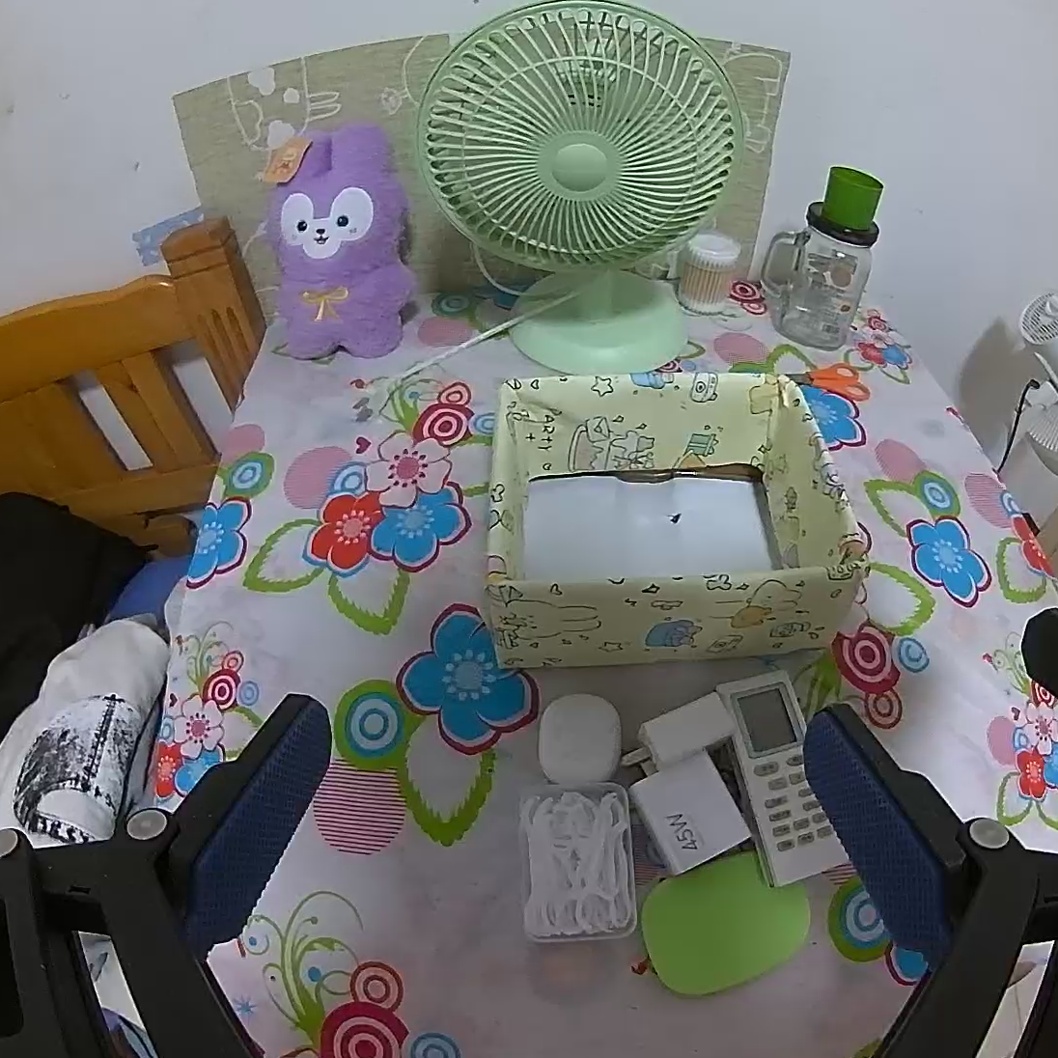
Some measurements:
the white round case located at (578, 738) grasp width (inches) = 1.8
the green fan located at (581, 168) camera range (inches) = 12.6
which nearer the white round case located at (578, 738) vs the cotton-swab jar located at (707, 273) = white round case
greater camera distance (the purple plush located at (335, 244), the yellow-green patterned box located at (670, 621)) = purple plush
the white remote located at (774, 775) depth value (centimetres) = 28.8
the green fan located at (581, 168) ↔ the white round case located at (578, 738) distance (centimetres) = 34.1
